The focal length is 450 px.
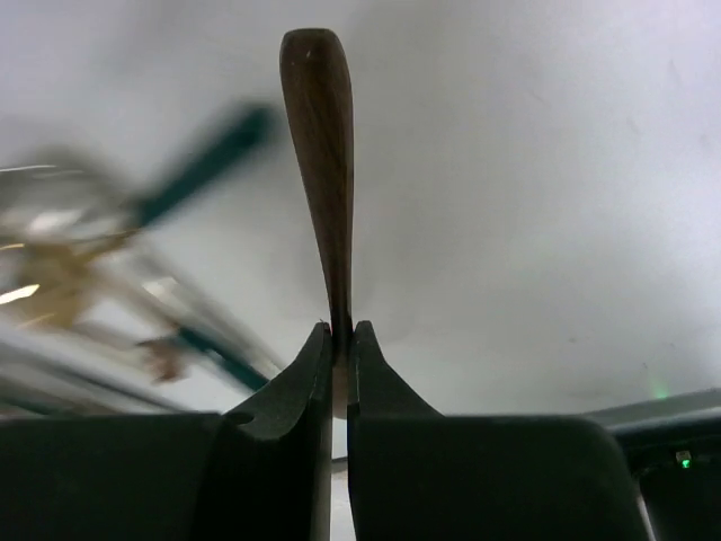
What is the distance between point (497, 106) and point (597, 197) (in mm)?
50

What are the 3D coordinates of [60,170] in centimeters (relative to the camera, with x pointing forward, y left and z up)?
(17.5, 12.0, 4.1)

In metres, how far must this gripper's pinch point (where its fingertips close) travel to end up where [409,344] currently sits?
0.088

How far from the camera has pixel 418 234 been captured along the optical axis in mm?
175

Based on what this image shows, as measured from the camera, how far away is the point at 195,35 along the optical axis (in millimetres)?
130

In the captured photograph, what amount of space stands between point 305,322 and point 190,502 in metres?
0.199

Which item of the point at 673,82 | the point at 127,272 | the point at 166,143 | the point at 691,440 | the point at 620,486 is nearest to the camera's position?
the point at 620,486

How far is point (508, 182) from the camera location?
0.152 meters

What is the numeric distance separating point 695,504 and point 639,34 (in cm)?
24.1

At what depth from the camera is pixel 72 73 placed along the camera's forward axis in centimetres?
14.4

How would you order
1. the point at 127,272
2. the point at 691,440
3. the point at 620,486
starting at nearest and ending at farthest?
the point at 620,486 → the point at 127,272 → the point at 691,440

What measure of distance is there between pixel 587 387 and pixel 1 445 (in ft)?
0.844

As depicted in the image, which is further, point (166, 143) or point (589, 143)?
point (166, 143)

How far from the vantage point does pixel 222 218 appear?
0.598 feet

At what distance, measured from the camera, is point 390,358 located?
0.242 meters

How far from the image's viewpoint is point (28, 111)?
0.514ft

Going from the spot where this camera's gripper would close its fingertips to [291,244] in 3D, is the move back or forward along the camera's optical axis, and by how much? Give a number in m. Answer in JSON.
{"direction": "forward", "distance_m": 0.039}

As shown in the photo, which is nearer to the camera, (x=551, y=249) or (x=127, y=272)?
(x=551, y=249)

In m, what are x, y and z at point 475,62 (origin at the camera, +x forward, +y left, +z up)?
(0.126, -0.032, 0.060)

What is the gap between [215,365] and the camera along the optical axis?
0.895 ft

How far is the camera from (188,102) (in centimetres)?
14.6

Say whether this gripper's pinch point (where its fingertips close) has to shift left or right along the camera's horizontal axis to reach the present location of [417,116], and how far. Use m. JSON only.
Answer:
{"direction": "right", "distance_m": 0.022}

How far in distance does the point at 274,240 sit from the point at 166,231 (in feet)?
0.159

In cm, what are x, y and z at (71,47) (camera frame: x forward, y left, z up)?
(13.8, 9.1, 7.1)

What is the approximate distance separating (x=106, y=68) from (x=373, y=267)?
119 mm

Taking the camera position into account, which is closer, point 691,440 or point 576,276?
point 576,276

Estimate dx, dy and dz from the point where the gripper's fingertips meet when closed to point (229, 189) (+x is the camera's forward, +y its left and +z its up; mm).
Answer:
(22, 46, 51)
